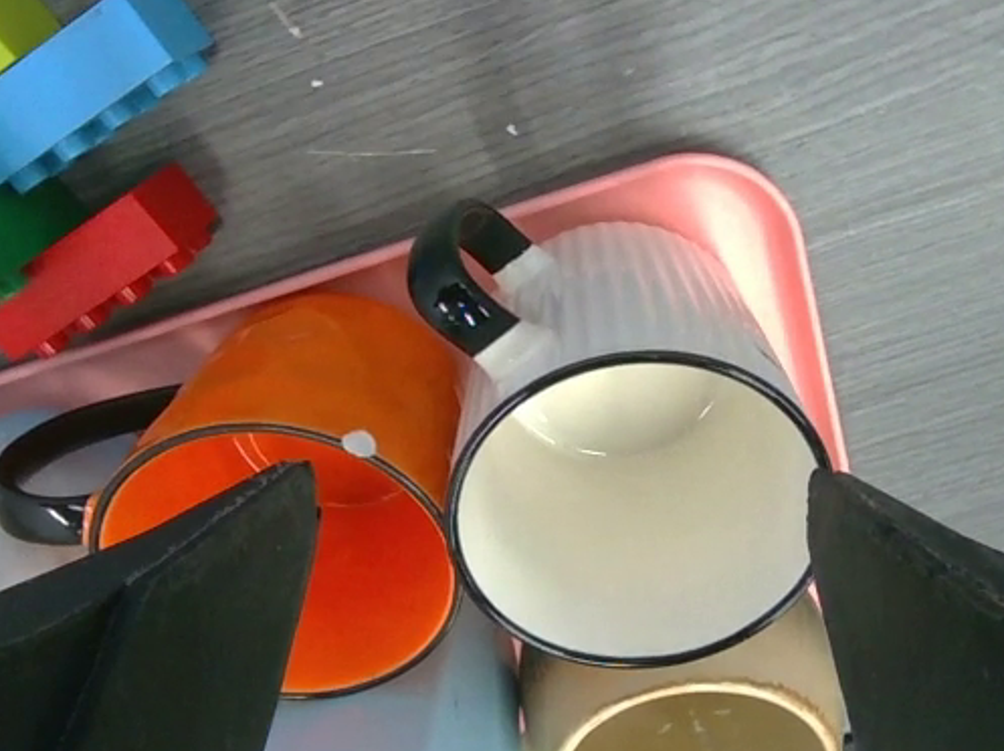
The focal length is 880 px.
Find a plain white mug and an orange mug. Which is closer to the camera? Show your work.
Plain white mug: pixel (641, 451), depth ≈ 29.5 cm
Orange mug: pixel (320, 388), depth ≈ 21.1 cm
Compare the depths: 21.1 < 29.5
Answer: orange mug
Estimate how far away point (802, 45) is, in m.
0.244
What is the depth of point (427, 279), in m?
0.187
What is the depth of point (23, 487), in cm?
22.6
